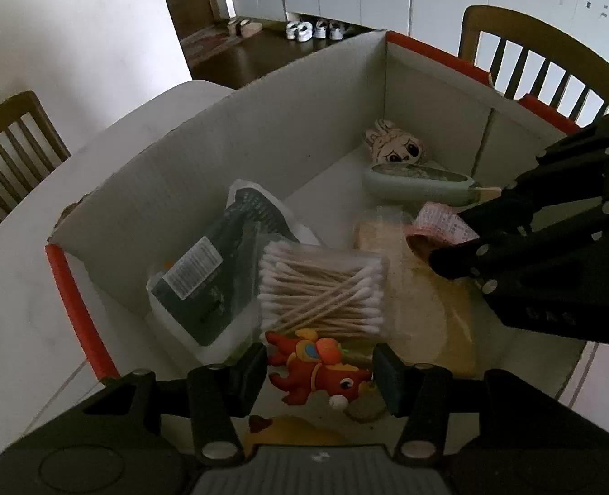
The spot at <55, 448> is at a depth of 0.047 metres.
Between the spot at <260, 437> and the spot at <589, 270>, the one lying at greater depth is the spot at <260, 437>.
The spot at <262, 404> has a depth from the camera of 0.193 metres.
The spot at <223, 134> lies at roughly 0.194 metres from the camera.
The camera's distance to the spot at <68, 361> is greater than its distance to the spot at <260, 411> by 0.033 metres.
